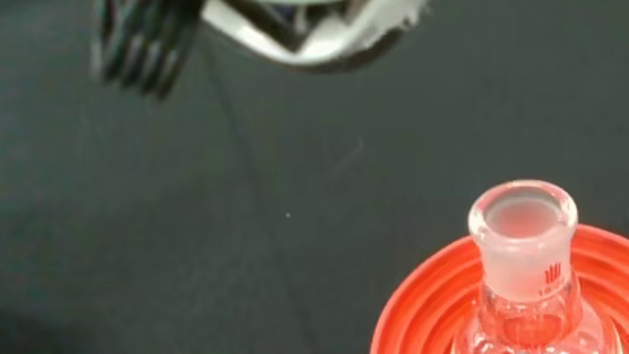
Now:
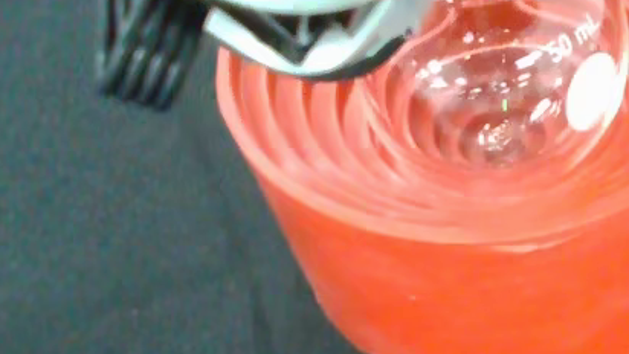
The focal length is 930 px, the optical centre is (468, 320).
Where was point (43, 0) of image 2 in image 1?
[213, 262]
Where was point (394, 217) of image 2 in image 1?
out of view
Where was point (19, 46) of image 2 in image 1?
[198, 298]
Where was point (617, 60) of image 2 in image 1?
out of view
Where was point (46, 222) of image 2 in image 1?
out of view
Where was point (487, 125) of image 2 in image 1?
out of view
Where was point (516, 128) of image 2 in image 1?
out of view
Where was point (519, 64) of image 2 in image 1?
out of view
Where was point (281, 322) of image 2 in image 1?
out of view
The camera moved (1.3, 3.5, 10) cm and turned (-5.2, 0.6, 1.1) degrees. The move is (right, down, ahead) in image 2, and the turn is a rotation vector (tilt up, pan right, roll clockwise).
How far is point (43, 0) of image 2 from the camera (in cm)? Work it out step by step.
Match in image 1: (213, 262)
Lens distortion: small
Without the rotation = (213, 262) rotated by (5.2, -0.6, -1.1) degrees = (198, 181)
Shift in y = 181 − 0 = 181 px
Pixels from centre = 181 − 320 = -139 px
Depth = (focal length × move down − pixels from centre × move ahead) / shift = (930 × 3.5 − (-139) × 10) / 181 = (3255 − (-1390)) / 181 = 4645 / 181 = 25.7 cm
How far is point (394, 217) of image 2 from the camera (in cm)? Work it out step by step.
Match in image 1: out of view, so can't triangulate
Estimated depth ≈ 14.5 cm
